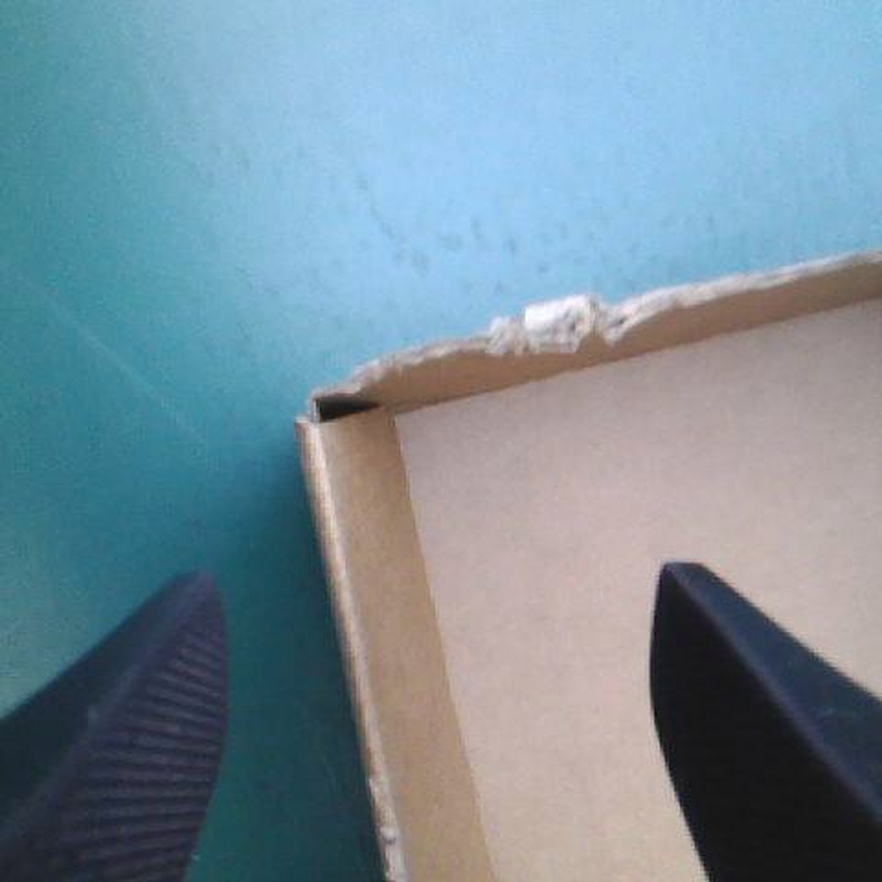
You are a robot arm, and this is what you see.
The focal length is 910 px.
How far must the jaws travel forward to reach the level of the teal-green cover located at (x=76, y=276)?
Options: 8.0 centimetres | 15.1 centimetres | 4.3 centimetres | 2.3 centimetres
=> 15.1 centimetres
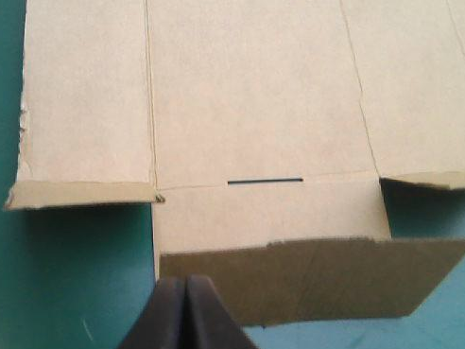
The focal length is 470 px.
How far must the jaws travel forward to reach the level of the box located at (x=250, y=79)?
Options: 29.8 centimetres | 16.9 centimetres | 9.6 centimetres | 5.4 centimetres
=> 29.8 centimetres
